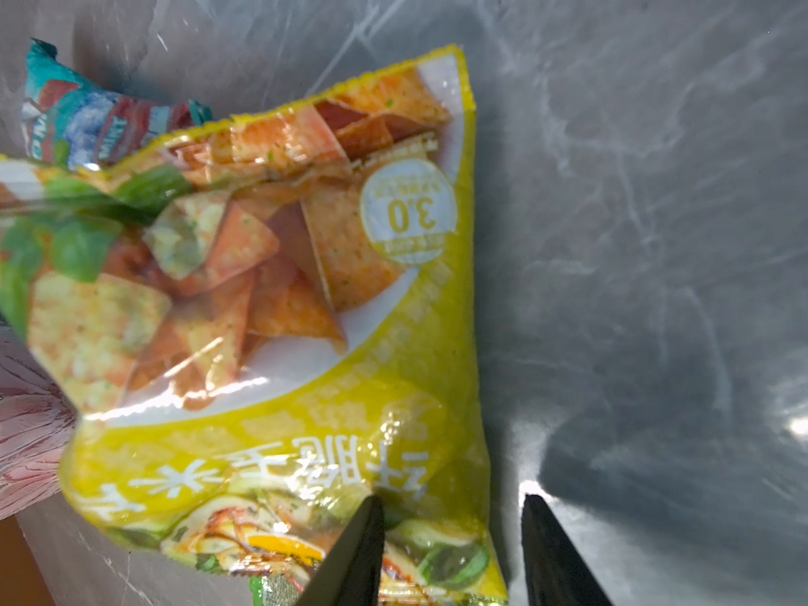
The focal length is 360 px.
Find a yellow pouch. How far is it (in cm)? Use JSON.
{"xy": [235, 284], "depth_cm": 7.9}
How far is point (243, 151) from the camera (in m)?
0.085
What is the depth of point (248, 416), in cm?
8.1
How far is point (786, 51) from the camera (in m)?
0.062
